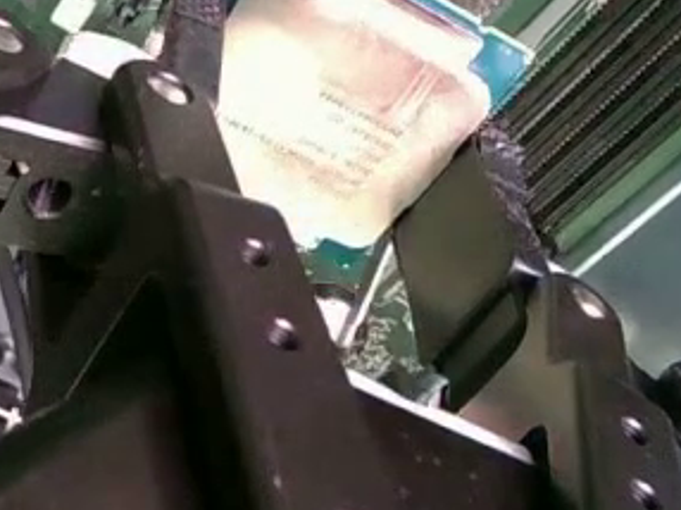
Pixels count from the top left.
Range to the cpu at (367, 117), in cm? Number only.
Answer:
14.3
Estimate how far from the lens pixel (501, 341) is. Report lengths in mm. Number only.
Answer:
126
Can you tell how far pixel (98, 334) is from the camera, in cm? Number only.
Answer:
9.3
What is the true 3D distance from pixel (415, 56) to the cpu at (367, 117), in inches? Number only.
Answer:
0.5
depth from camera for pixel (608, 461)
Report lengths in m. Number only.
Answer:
0.091
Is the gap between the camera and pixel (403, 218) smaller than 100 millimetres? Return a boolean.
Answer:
false
